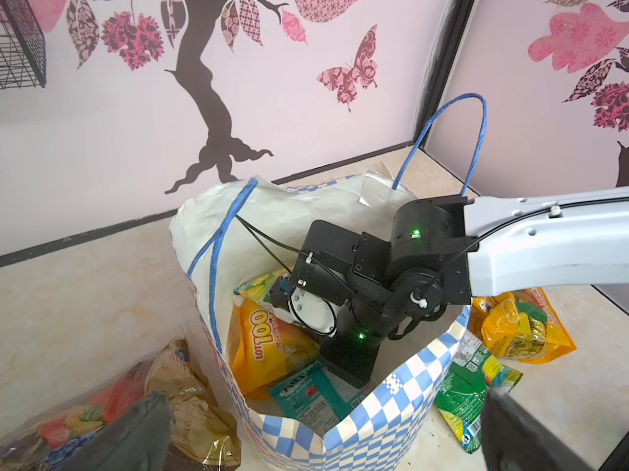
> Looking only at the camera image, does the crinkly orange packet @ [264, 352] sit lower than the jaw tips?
no
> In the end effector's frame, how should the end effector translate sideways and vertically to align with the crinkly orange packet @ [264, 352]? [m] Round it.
left 0.08, then down 0.26
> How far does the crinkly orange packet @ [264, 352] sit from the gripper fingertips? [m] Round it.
0.38
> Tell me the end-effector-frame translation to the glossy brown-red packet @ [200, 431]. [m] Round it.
left 0.14, then down 0.27, then forward 0.17
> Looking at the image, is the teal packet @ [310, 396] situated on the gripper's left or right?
left
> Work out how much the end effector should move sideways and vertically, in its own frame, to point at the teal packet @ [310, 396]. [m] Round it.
left 0.01, then down 0.30
